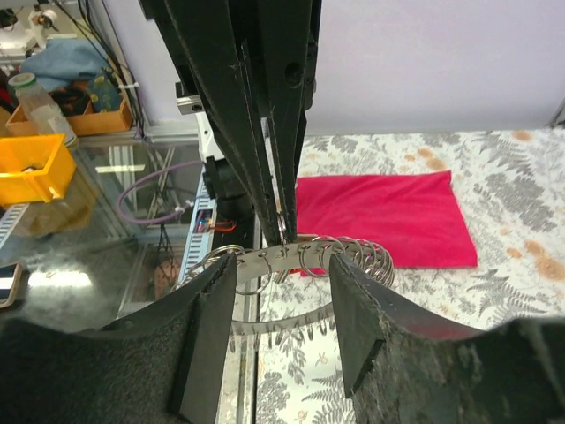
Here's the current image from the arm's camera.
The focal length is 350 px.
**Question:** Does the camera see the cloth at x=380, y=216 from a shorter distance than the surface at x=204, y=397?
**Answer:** No.

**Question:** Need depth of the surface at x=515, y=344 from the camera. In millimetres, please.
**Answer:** Approximately 35 millimetres.

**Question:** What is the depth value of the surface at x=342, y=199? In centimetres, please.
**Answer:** Approximately 64.1 centimetres.

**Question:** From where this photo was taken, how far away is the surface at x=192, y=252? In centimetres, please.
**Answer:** Approximately 59.2 centimetres.

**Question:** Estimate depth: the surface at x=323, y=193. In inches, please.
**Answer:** Approximately 25.3 inches.

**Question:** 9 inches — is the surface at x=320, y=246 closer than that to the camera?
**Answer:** Yes.

